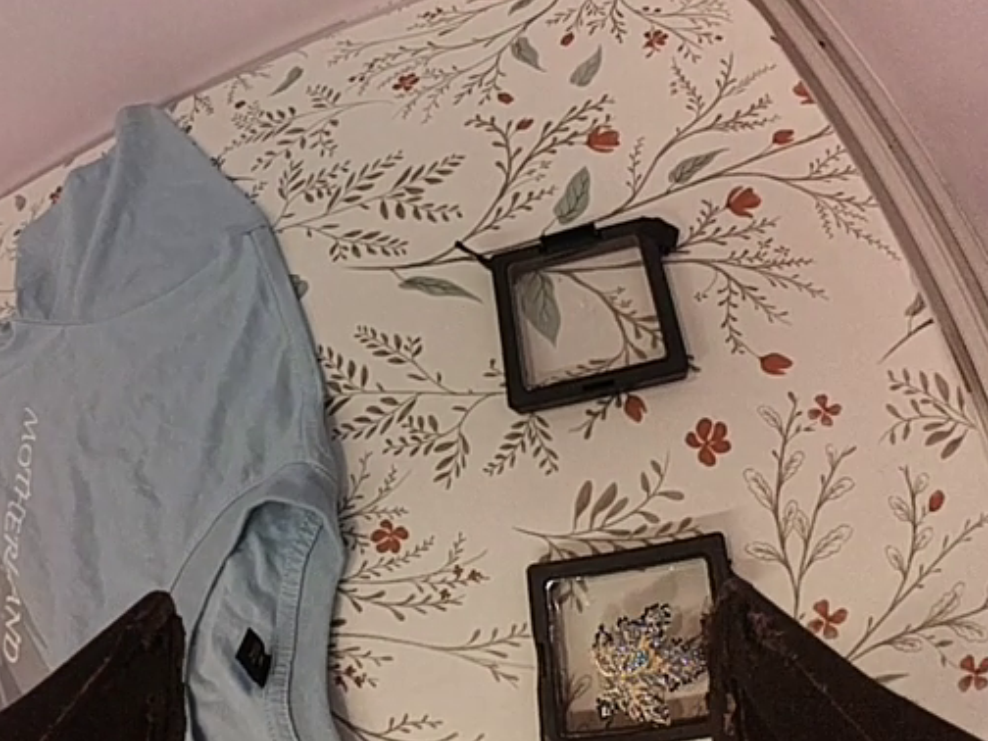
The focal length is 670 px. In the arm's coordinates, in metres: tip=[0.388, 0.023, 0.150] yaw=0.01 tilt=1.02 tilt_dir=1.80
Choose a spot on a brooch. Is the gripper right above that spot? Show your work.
Brooch: at (643, 663)
Going straight down, the gripper lands at: (580, 632)
Offset right in the image ≈ 0.021 m
Offset up in the image ≈ -0.013 m
Image right, in the arm's axes = (cos(yaw), sin(yaw)) = (cos(0.01), sin(0.01)) = (1.000, 0.010)
Image up, in the arm's axes = (-sin(yaw), cos(yaw)) = (-0.010, 1.000)
Move = offset right × image right + offset up × image up = 0.021 × (1.000, 0.010) + (-0.013) × (-0.010, 1.000) = (0.021, -0.013) m
Goal = tip + move = (0.388, 0.023) + (0.021, -0.013) = (0.409, 0.010) m
Length of the move = √(0.021² + (-0.013)²) = 0.025 m
Lined up (within 0.02 m)? 0.025 ≥ 0.02, so no
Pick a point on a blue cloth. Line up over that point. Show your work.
Blue cloth: at (112, 445)
Going straight down, the gripper lands at: (580, 632)
Offset right in the image ≈ -0.235 m
Offset up in the image ≈ 0.093 m
Image right, in the arm's axes = (cos(yaw), sin(yaw)) = (cos(0.01), sin(0.01)) = (1.000, 0.010)
Image up, in the arm's axes = (-sin(yaw), cos(yaw)) = (-0.010, 1.000)
Move = offset right × image right + offset up × image up = -0.235 × (1.000, 0.010) + 0.093 × (-0.010, 1.000) = (-0.236, 0.091) m
Goal = tip + move = (0.388, 0.023) + (-0.236, 0.091) = (0.152, 0.114) m
Length of the move = √((-0.236)² + 0.091²) = 0.253 m
Lined up already (within 0.02 m)? 0.253 ≥ 0.02, so no
